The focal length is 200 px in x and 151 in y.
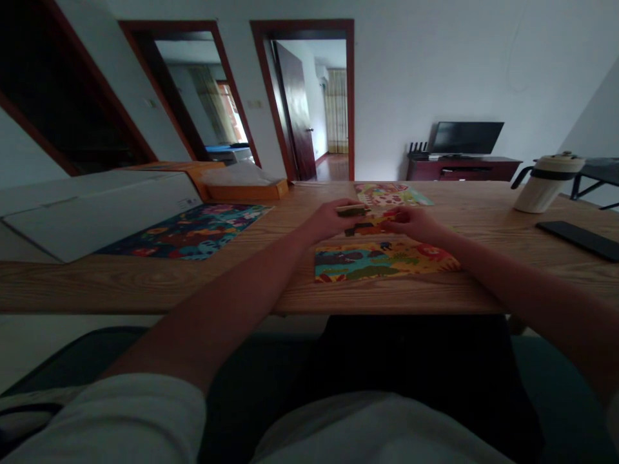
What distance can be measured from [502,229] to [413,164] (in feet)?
8.167

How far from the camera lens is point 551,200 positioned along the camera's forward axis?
1.342ft

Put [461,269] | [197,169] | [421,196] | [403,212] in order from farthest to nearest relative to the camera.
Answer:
[197,169] > [421,196] > [403,212] > [461,269]

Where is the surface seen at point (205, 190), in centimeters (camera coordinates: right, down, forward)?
(-32.0, -17.7, 73.7)

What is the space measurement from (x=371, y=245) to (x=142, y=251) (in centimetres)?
45.1

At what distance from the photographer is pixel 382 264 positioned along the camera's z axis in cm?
34.8

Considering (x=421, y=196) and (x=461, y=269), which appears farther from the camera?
(x=421, y=196)

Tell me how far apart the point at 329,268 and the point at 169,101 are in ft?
10.028

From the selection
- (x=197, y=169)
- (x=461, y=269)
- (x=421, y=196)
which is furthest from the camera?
(x=197, y=169)

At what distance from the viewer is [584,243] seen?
0.311 m

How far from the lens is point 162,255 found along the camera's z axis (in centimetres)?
46.3

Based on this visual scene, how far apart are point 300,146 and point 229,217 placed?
2.891 metres

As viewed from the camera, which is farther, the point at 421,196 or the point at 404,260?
the point at 421,196

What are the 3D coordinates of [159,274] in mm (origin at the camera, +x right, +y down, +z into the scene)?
(-242, 95, 409)

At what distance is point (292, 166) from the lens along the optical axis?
9.673ft

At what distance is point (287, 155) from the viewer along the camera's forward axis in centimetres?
279.3

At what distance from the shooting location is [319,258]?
389 mm

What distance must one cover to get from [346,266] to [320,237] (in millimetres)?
87

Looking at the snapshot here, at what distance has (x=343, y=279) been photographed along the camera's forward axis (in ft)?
1.084

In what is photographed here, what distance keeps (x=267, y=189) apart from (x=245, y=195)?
0.080m

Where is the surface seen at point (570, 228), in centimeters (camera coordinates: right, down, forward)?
(61.3, -0.9, 36.0)

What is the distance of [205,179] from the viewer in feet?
2.297
